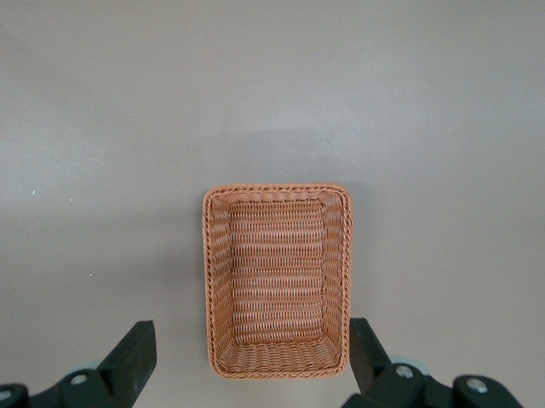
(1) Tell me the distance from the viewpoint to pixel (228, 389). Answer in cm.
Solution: roughly 63.7 centimetres
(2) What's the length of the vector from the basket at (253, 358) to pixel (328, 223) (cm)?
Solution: roughly 27.9 centimetres
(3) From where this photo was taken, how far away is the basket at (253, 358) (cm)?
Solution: roughly 59.2 centimetres
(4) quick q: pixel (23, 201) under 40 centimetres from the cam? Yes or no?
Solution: no
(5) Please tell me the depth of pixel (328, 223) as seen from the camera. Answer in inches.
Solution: roughly 23.0 inches
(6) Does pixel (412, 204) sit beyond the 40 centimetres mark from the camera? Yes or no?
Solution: yes
